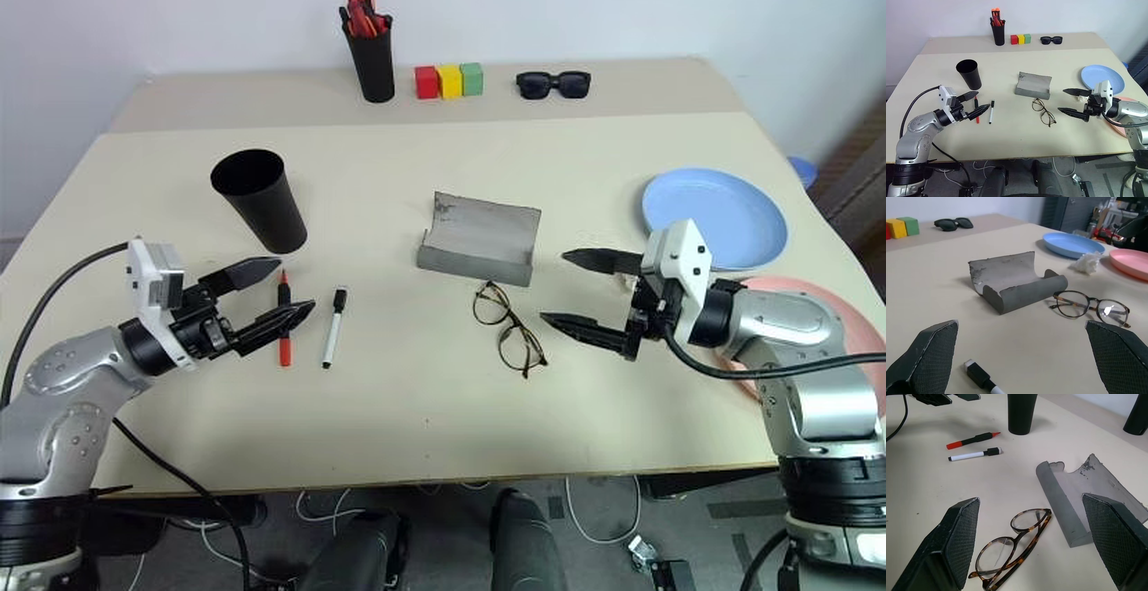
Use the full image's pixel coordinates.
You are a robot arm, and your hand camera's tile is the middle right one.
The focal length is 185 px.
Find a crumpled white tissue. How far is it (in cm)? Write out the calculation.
Pixel: (1087, 264)
Edge pixels: (1079, 257), (1097, 266)
Apparent span = √((1097 − 1079)² + (266 − 257)²) = 20 px
Actual span ≈ 4.7 cm
Distance = focal length × actual span ÷ apparent span = 185 × 4.7 ÷ 20 = 43.5 cm
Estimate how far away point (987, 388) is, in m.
0.176
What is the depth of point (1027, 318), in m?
0.277
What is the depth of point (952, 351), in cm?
9.2
